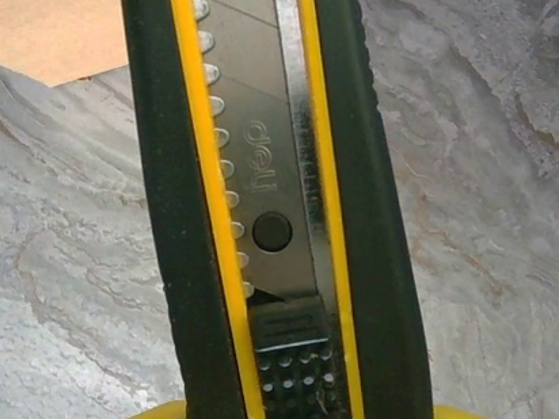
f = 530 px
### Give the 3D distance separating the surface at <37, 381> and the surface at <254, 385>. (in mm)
192 mm

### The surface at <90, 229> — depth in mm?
231 mm

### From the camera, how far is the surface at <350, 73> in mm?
71 mm

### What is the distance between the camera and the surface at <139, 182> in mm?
233 mm

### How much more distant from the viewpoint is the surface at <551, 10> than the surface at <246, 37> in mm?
182 mm

